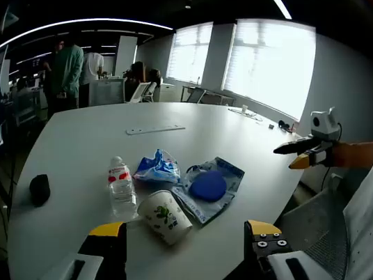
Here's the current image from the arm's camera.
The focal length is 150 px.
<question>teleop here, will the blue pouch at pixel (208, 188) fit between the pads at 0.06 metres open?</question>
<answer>Nope</answer>
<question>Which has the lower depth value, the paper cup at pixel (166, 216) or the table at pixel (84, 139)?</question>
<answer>paper cup</answer>
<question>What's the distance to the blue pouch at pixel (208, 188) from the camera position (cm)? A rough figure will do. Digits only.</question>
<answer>34</answer>
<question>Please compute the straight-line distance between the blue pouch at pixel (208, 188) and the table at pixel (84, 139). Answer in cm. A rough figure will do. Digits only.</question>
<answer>49</answer>
